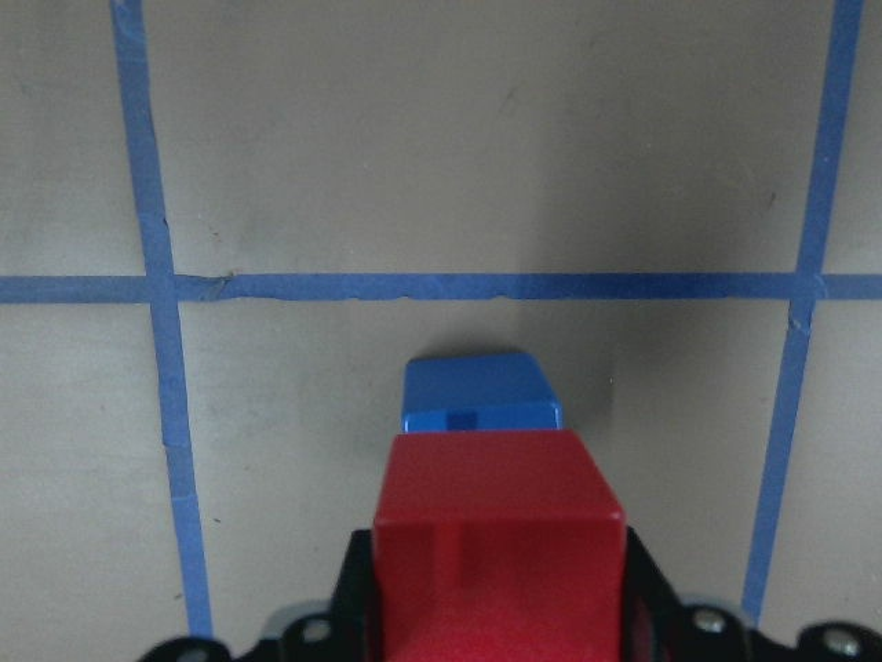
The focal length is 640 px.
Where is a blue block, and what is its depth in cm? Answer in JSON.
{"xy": [480, 395], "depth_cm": 20.3}
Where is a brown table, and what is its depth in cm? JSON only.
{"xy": [412, 139], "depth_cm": 21.7}
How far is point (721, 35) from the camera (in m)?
0.212
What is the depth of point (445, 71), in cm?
21.2
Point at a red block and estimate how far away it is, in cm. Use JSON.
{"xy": [499, 524], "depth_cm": 12.9}
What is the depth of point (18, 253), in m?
0.222
